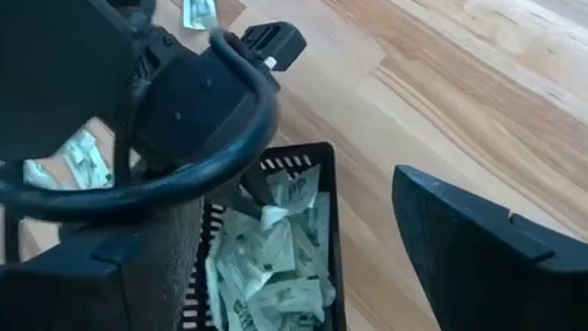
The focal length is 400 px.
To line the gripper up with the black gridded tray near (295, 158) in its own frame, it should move 0.9 cm right and 7.2 cm down.
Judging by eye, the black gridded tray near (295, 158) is 27.7 cm from the camera.
